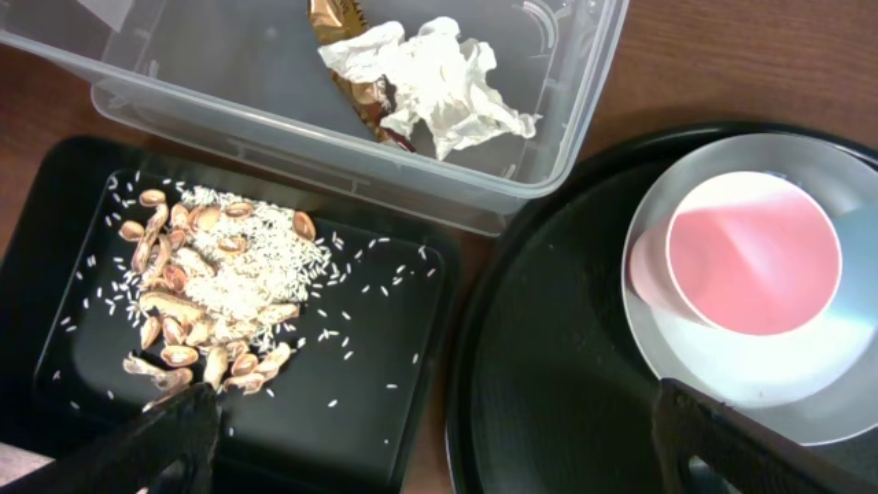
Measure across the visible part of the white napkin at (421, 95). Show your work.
True size ≈ 8.0 cm
Edges: (388, 126), (480, 42)
Size in the image = √((480 - 388)² + (126 - 42)²) = 125 px
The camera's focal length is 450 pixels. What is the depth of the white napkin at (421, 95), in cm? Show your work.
Distance from the camera = focal length · true size / size in the image = 450 · 8.0 / 125 = 28.8 cm
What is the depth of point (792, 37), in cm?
31.5
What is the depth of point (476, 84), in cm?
27.1
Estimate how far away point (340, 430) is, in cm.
28.1
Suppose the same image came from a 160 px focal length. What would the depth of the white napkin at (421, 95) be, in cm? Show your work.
Distance from the camera = focal length · true size / size in the image = 160 · 8.0 / 125 = 10.2 cm
